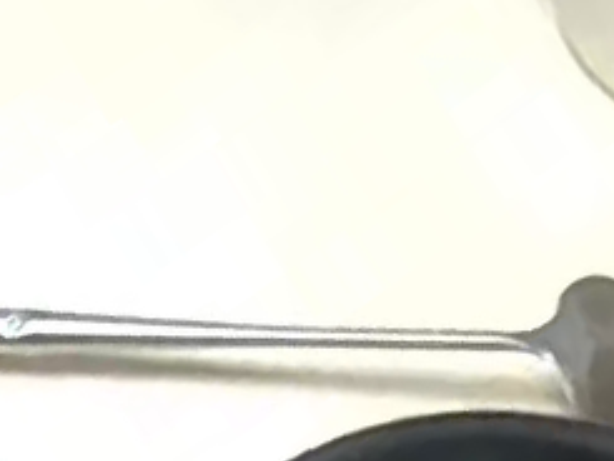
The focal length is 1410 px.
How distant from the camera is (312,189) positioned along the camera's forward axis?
772 millimetres

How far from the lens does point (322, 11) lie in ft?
2.58

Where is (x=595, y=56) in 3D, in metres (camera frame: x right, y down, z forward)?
(0.147, -0.089, 0.747)

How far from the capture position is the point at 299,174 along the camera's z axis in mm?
773

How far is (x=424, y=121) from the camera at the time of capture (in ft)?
2.54

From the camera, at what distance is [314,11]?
0.79m

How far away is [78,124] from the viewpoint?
0.76 meters

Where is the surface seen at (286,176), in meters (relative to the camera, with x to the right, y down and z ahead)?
(-0.011, -0.029, 0.772)

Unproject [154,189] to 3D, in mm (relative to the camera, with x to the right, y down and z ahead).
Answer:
(-83, -22, 763)

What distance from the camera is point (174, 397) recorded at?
2.293ft

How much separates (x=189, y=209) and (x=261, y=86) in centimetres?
7.9

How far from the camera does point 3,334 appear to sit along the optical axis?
0.57 meters

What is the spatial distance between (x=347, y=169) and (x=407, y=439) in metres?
0.38

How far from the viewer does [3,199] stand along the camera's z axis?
72.7 centimetres
